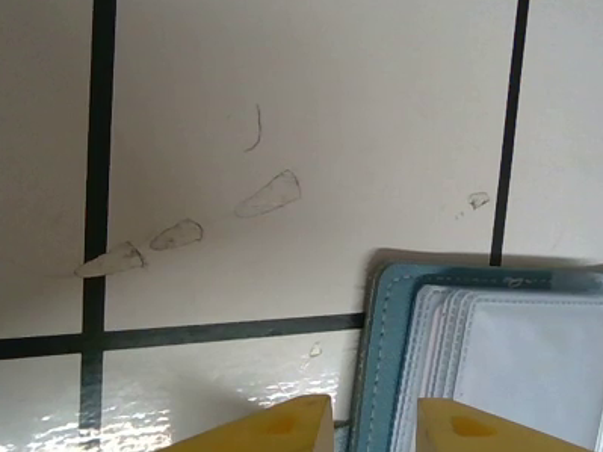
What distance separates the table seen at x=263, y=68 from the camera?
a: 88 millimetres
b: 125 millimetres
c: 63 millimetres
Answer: b
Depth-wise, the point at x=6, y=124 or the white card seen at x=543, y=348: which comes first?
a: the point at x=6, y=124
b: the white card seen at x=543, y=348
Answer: a
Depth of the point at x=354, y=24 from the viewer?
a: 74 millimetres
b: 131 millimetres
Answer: b
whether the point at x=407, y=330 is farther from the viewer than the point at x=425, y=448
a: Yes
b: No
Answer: a
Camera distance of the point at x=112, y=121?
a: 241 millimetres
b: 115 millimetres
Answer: b
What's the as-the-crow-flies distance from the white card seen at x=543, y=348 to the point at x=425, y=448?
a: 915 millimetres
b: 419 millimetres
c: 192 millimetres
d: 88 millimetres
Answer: d
